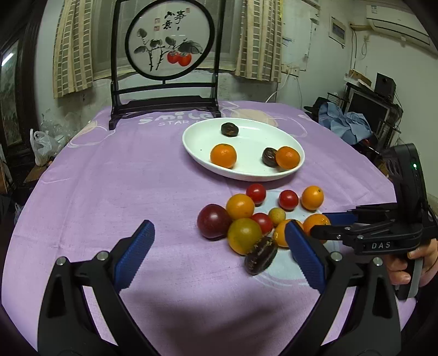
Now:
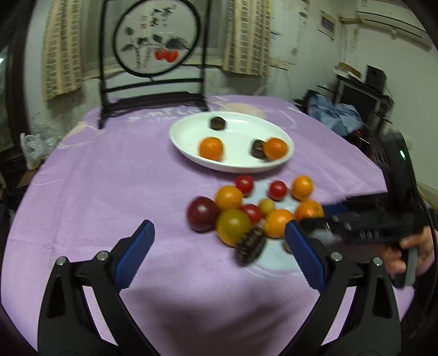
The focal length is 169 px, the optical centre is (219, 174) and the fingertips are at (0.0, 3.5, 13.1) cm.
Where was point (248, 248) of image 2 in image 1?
[258, 257]
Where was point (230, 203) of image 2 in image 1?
[242, 211]
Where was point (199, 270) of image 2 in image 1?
[207, 276]
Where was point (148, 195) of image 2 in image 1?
[159, 200]
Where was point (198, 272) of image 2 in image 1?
[205, 278]
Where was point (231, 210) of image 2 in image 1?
[243, 219]
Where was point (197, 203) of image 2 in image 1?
[209, 211]
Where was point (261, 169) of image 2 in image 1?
[272, 177]
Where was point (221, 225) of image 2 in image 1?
[233, 233]
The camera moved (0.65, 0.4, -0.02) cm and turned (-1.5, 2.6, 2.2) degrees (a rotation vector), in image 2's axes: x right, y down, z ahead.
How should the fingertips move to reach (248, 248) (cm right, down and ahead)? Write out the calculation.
Same point in image 1: (258, 257)
Lens distortion: too large to triangulate
Depth by eye ≈ 14.2 cm
Right of the camera ≈ 2.7 cm
Down from the camera ≈ 6.8 cm
Offset = (right, down, depth) - fingertips = (2.7, 6.8, 14.2) - (0.0, 3.5, 13.1) = (2.7, 3.3, 1.1) cm
Between the fingers? no
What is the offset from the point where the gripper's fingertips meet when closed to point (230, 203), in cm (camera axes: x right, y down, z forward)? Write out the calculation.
Same point in image 1: (242, 211)
Lens distortion: small
Without the rotation = (242, 211) rotated by (1.5, -2.6, -2.2) degrees = (235, 205)
Parallax in x = 235 - 230 = 5 px, too small to triangulate
Depth by eye ≈ 19.7 cm
Right of the camera = (x - centre x) * depth / focal length = (230 - 219) * 19.7 / 169 = 1.3 cm
Down from the camera = (y - centre y) * depth / focal length = (203 - 174) * 19.7 / 169 = 3.4 cm
Offset = (right, down, depth) - fingertips = (1.3, 3.4, 19.7) - (0.0, 3.5, 13.1) = (1.3, -0.1, 6.6) cm
Between the fingers? no
